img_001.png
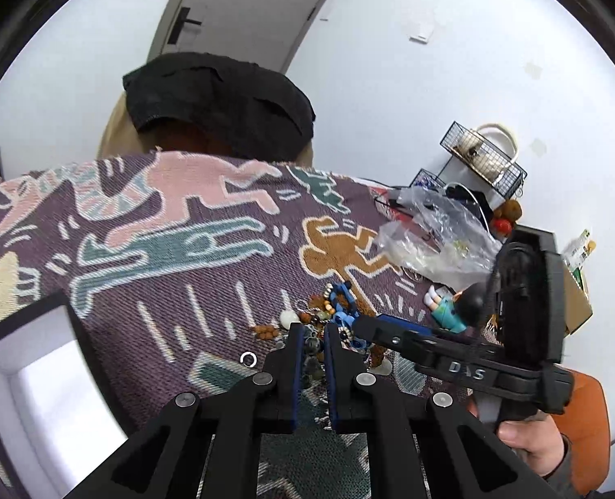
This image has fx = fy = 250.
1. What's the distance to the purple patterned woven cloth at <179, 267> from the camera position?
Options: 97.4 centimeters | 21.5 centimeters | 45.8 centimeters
21.5 centimeters
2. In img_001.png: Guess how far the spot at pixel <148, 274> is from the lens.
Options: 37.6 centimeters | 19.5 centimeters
19.5 centimeters
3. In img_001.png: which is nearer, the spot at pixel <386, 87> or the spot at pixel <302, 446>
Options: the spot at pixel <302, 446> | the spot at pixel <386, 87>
the spot at pixel <302, 446>
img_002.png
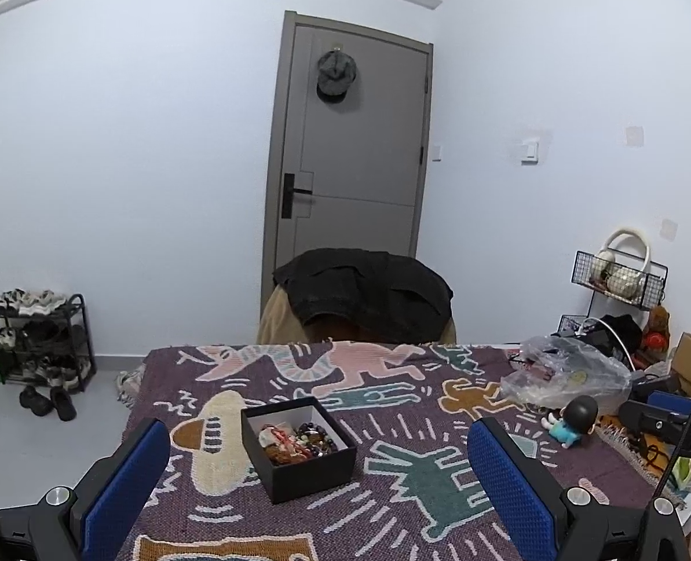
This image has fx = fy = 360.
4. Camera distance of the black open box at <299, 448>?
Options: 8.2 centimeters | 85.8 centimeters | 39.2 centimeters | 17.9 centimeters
39.2 centimeters
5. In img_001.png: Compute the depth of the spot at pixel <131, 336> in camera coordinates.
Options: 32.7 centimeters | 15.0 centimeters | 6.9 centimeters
15.0 centimeters
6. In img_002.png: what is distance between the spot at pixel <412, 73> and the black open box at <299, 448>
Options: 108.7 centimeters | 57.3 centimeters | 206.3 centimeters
206.3 centimeters
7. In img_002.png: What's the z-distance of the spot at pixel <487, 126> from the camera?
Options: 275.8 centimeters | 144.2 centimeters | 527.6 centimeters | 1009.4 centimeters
144.2 centimeters
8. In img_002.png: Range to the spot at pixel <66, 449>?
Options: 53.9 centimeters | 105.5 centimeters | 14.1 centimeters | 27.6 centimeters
105.5 centimeters
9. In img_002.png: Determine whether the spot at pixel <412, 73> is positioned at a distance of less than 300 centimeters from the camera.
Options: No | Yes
Yes
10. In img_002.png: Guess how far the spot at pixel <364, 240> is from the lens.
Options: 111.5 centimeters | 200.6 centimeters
200.6 centimeters
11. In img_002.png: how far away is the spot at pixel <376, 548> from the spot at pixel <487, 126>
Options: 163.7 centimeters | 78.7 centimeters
163.7 centimeters
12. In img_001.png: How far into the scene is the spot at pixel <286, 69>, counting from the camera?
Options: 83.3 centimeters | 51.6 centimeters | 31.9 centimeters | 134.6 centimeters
134.6 centimeters
